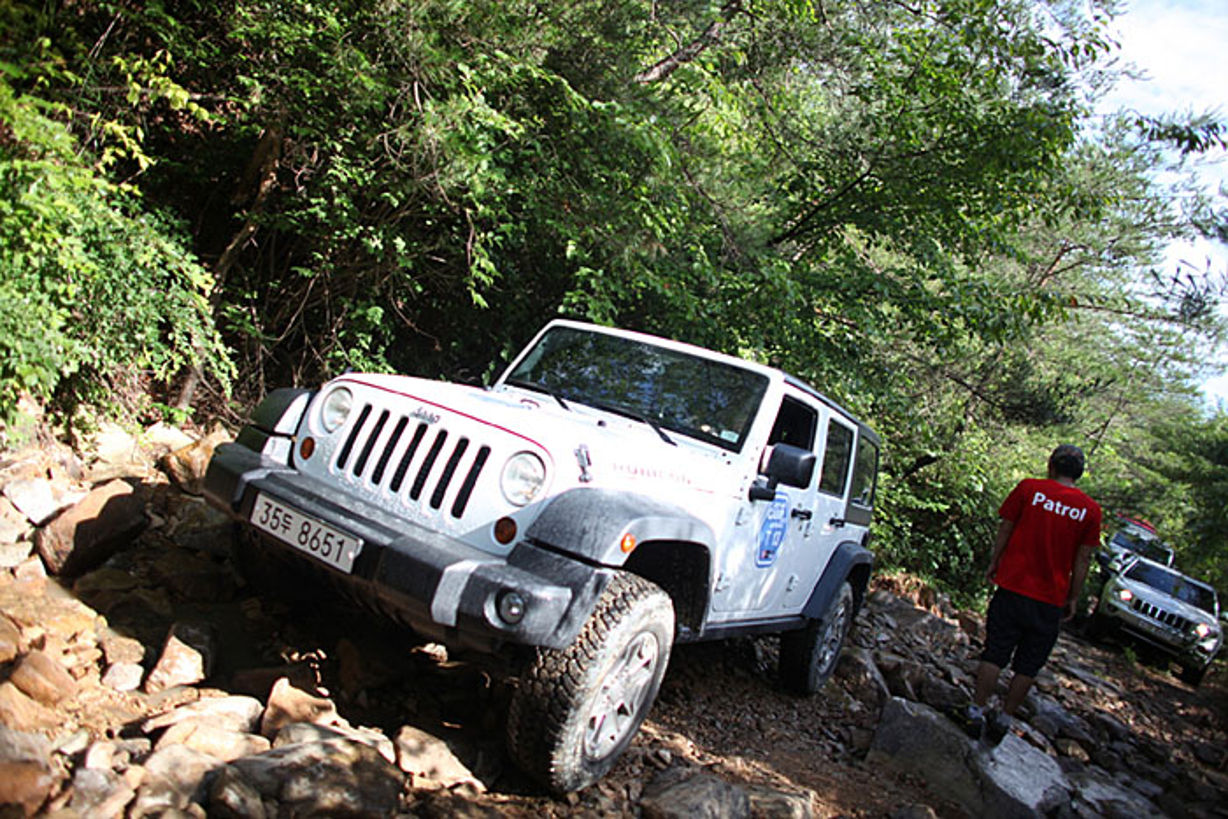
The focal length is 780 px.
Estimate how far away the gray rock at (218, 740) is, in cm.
261.1
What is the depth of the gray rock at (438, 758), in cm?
285.5
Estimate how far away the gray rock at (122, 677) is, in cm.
303.7
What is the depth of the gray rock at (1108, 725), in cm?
680.9
